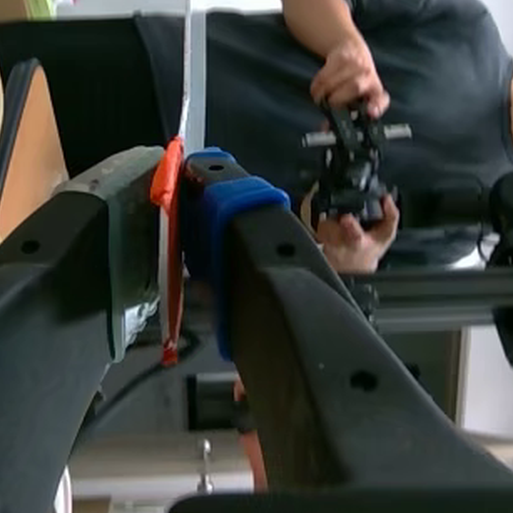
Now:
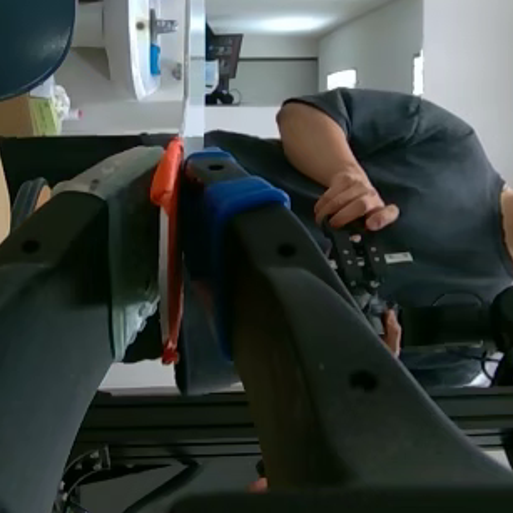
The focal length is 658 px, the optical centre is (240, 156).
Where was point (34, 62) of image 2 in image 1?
out of view
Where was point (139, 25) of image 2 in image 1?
out of view
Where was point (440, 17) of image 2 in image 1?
out of view
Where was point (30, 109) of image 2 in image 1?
out of view
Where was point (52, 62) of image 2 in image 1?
out of view
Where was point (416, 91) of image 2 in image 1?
out of view
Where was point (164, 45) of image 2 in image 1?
out of view
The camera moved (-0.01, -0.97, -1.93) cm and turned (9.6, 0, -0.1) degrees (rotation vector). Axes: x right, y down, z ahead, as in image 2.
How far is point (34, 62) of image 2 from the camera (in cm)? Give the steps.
Match in image 1: out of view, so can't triangulate
Depth ≈ 58.3 cm
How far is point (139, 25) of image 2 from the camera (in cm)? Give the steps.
Match in image 1: out of view, so can't triangulate
Depth ≈ 229.5 cm
